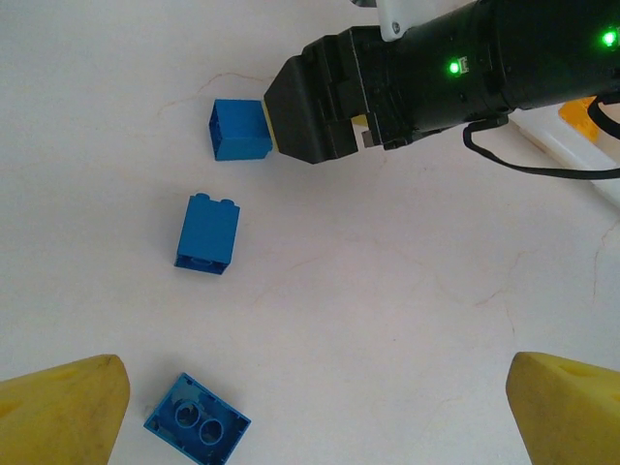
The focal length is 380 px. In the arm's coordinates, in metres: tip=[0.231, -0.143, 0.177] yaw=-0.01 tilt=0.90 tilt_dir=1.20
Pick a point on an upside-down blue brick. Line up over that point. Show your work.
Upside-down blue brick: at (198, 423)
Going straight down, the gripper lands at: (211, 379)
Gap right in the picture ≈ -0.008 m
Gap up in the picture ≈ -0.023 m
Picture right, in the arm's axes = (cos(yaw), sin(yaw)) = (cos(-0.01), sin(-0.01)) = (1.000, -0.010)
Picture up, in the arm's axes = (-sin(yaw), cos(yaw)) = (0.010, 1.000)
Move = gap right × picture right + gap up × picture up = -0.008 × (1.000, -0.010) + (-0.023) × (0.010, 1.000) = (-0.008, -0.023) m
Goal = tip + move = (0.231, -0.143) + (-0.008, -0.023) = (0.223, -0.166) m
Distance to move = √((-0.008)² + (-0.023)²) = 0.024 m
Lined up before the move (within 0.02 m)? 0.024 ≥ 0.02, so no
